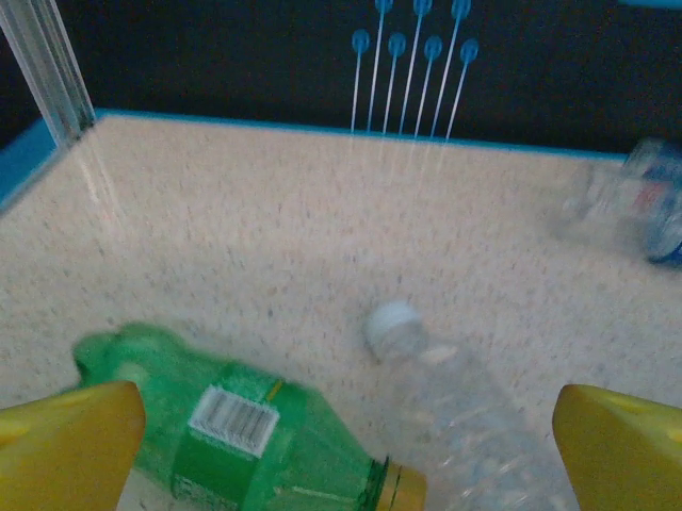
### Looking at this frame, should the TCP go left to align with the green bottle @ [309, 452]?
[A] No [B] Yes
[B]

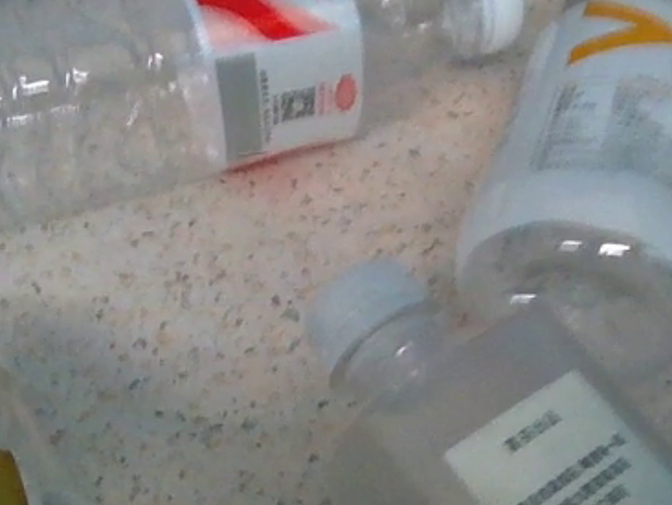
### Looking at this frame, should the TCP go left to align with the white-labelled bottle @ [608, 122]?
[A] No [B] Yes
[A]

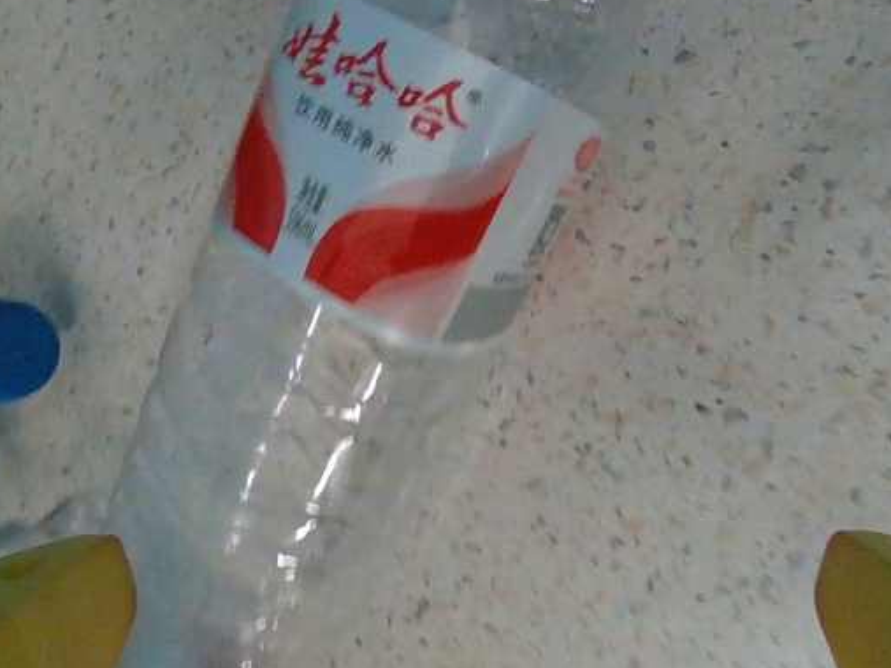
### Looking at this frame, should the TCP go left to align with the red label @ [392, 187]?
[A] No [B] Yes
[B]

